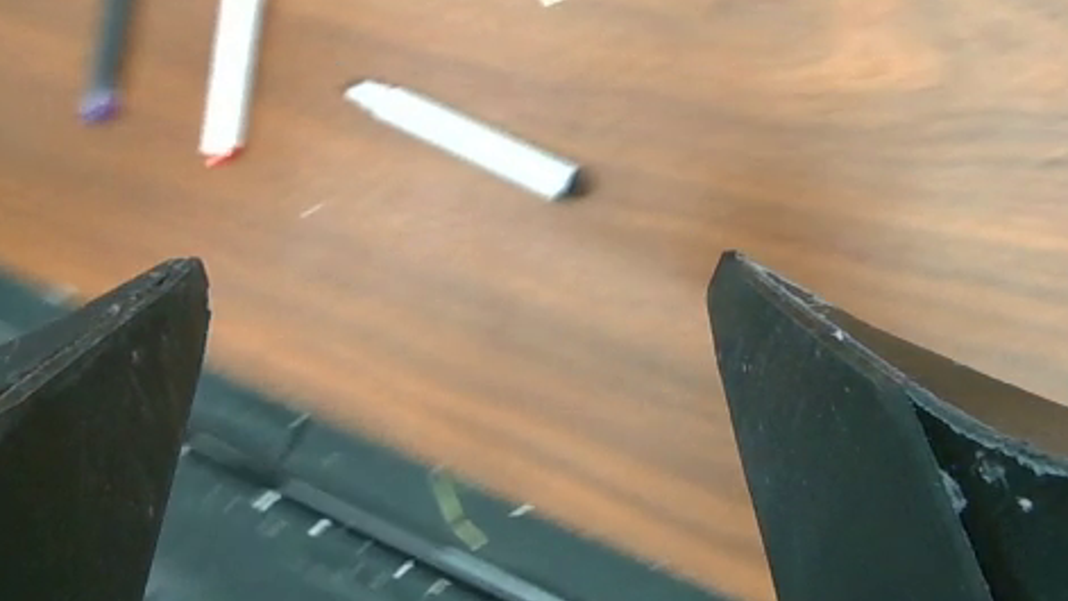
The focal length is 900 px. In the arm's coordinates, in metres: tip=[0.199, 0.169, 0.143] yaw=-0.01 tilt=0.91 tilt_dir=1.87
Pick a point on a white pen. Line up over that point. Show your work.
White pen: pixel (411, 112)
Where the gripper would land: (618, 217)
Offset right in the picture ≈ -0.067 m
Offset up in the picture ≈ 0.032 m
Picture right, in the arm's axes = (cos(yaw), sin(yaw)) = (cos(-0.01), sin(-0.01)) = (1.000, -0.010)
Picture up, in the arm's axes = (-sin(yaw), cos(yaw)) = (0.010, 1.000)
Move = offset right × picture right + offset up × picture up = -0.067 × (1.000, -0.010) + 0.032 × (0.010, 1.000) = (-0.067, 0.033) m
Target = tip + move = (0.199, 0.169) + (-0.067, 0.033) = (0.132, 0.202) m
Length of the move = √((-0.067)² + 0.033²) = 0.075 m
Lined up already (within 0.02 m)? 0.075 ≥ 0.02, so no
